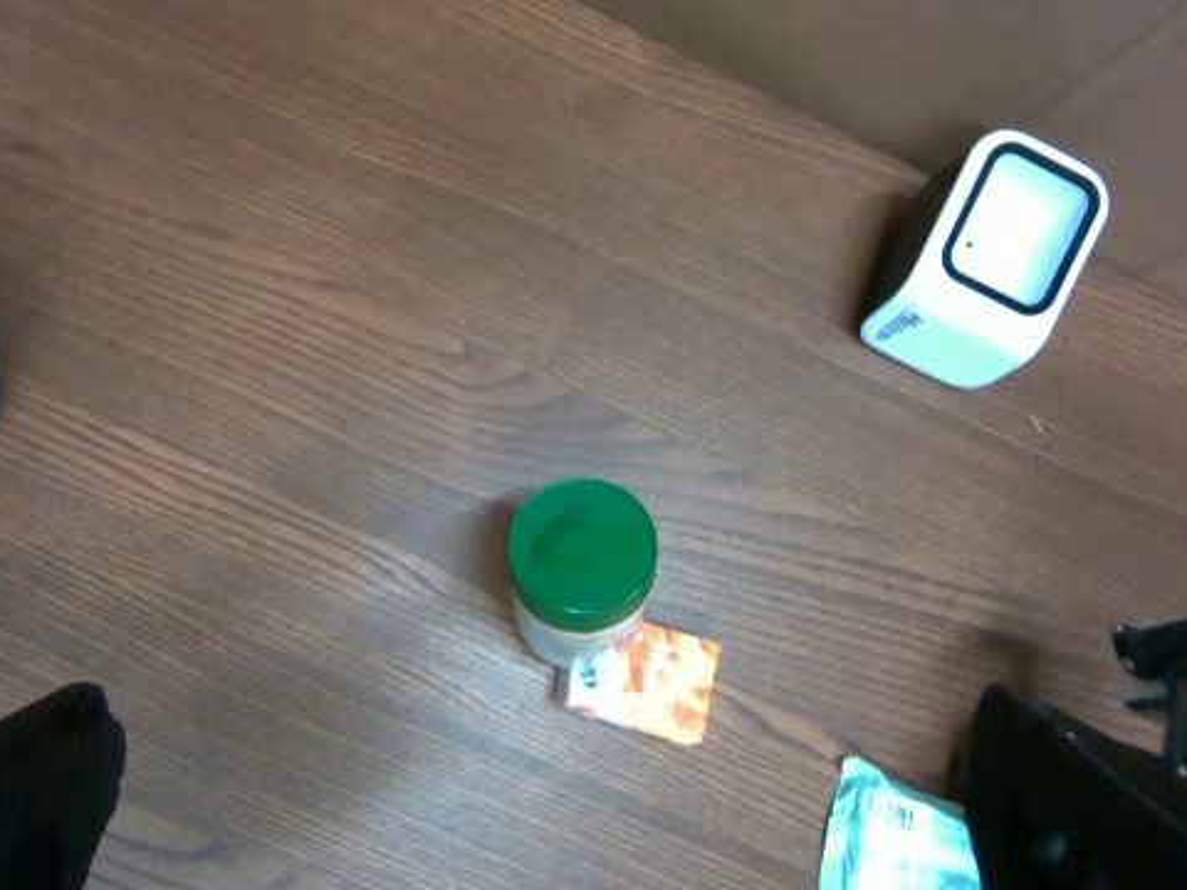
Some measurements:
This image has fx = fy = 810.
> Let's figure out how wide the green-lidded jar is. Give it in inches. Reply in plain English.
The real width of the green-lidded jar is roughly 2.4 inches.
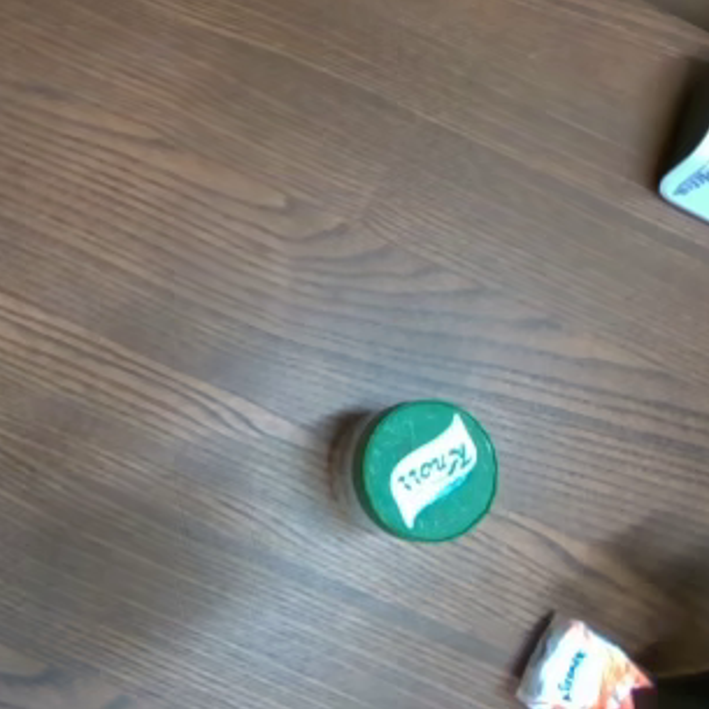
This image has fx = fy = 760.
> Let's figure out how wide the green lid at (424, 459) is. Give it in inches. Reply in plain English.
The real width of the green lid at (424, 459) is roughly 2.6 inches.
